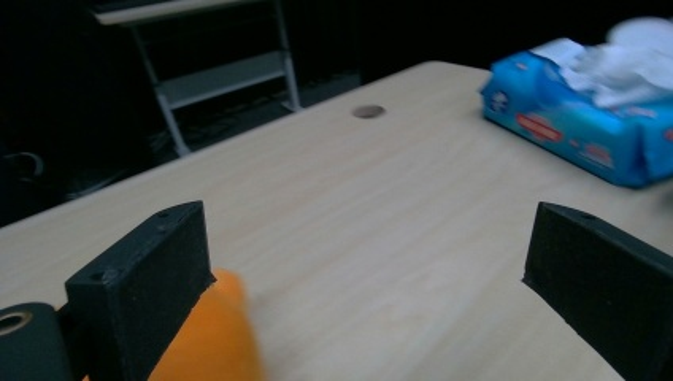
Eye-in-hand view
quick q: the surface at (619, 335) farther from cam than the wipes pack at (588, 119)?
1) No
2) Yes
1
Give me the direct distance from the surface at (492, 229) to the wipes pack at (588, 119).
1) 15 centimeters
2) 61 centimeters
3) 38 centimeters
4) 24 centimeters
1
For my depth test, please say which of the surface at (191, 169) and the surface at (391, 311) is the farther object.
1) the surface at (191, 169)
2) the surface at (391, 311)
1
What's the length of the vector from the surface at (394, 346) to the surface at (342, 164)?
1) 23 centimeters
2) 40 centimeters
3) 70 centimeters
1
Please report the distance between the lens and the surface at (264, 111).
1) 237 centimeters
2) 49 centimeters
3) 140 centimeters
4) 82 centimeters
1
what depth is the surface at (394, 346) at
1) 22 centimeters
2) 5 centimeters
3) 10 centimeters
1
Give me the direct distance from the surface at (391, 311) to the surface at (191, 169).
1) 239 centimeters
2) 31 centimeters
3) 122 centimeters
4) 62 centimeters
2
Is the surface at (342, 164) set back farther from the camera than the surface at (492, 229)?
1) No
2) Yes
2
